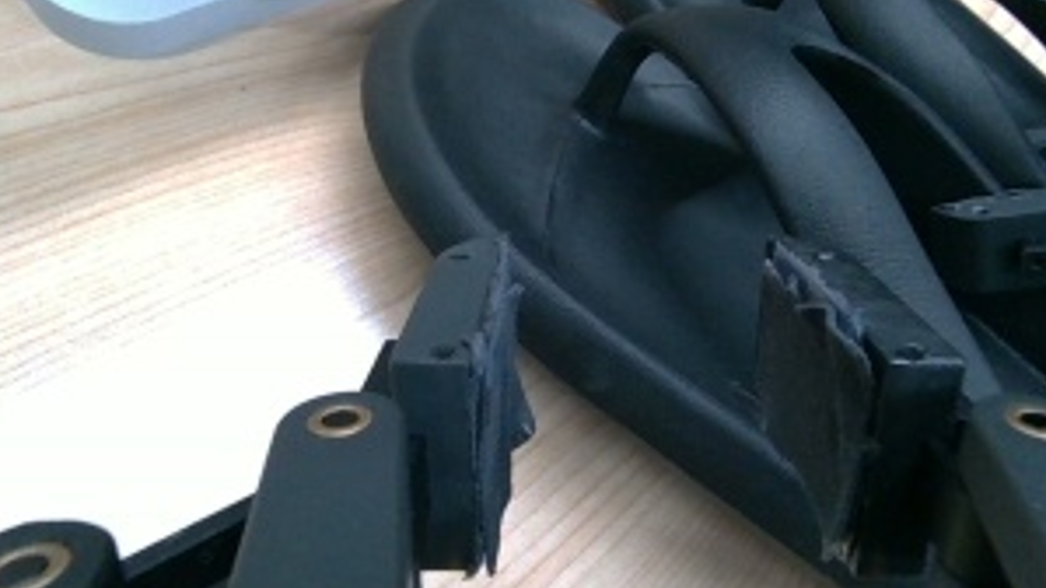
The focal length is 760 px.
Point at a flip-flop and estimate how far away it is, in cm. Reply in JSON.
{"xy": [638, 159], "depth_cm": 21.3}
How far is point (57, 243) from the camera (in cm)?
16.3
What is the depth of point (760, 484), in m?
0.164
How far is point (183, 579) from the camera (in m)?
0.067
